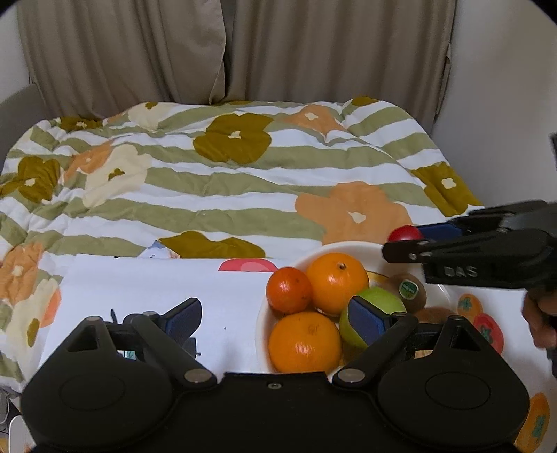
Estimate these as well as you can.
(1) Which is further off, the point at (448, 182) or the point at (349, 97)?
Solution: The point at (349, 97), I'd say.
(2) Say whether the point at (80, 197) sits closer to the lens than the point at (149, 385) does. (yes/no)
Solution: No
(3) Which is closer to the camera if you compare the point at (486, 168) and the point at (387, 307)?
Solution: The point at (387, 307) is the nearer one.
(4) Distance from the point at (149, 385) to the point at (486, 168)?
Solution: I get 115.4 cm.
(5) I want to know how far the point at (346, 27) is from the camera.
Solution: I'd estimate 78.1 cm.
